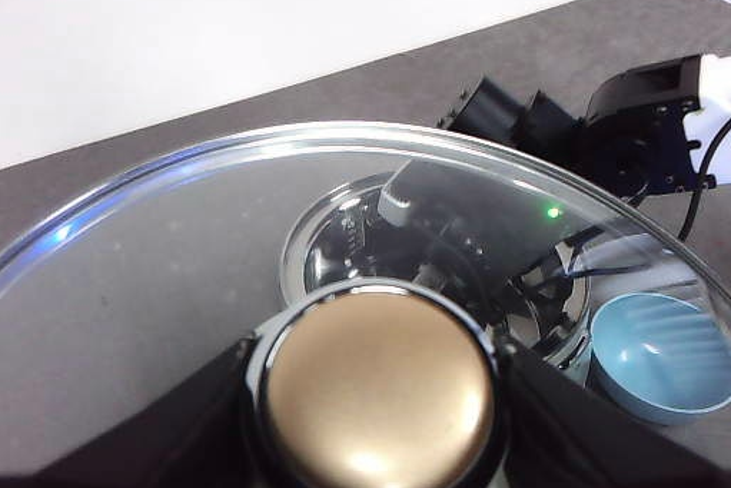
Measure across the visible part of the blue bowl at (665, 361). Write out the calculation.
Physical size ≈ 11.5 cm
Edge pixels: (617, 296), (701, 414)
Size in pixels = √((701 - 617)² + (414 - 296)²) = 145 px
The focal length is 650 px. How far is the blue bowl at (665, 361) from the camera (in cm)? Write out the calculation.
Distance from the camera = focal length · physical size / size in pixels = 650 · 11.5 / 145 = 51.6 cm
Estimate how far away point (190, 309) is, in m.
0.208
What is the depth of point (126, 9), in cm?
78.9
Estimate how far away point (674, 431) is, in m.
0.506
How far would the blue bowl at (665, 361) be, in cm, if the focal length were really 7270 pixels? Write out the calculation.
Distance from the camera = focal length · physical size / size in pixels = 7270 · 11.5 / 145 = 576.6 cm
